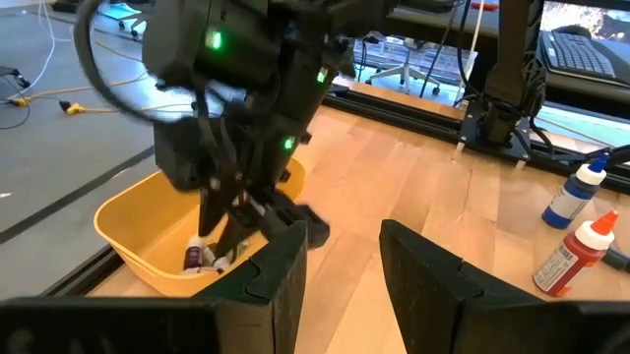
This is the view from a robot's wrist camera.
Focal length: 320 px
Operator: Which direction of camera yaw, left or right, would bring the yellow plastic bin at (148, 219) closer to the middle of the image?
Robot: left
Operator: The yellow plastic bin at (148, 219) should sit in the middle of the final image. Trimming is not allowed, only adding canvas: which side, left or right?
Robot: left
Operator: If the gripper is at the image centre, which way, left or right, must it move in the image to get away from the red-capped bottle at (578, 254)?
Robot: left
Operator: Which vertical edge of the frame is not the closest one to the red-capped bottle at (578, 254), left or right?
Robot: left
